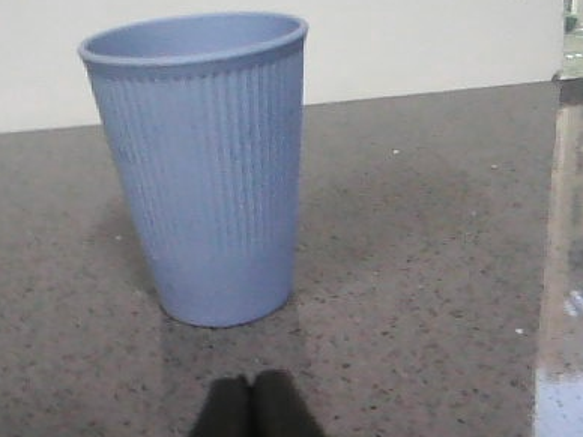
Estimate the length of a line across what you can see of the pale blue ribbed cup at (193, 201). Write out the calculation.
Real size ≈ 12.6 cm
Opposite edges: (193, 15), (193, 323)
Apparent size = 323 − 15 = 308 px
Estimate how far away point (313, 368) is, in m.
0.259
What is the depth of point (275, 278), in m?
0.288
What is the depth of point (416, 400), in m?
0.239
